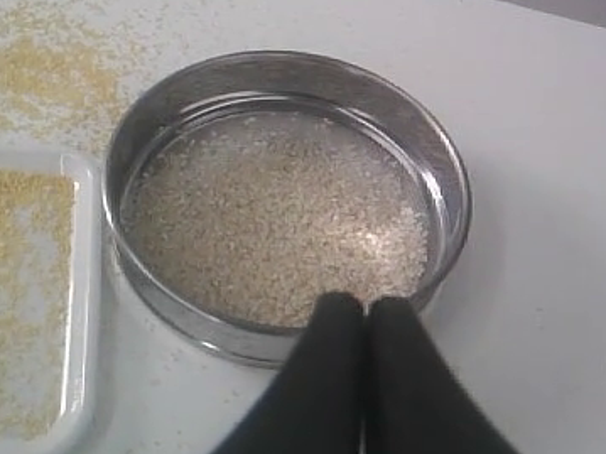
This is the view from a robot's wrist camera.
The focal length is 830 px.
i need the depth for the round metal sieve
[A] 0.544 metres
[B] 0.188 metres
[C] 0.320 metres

A

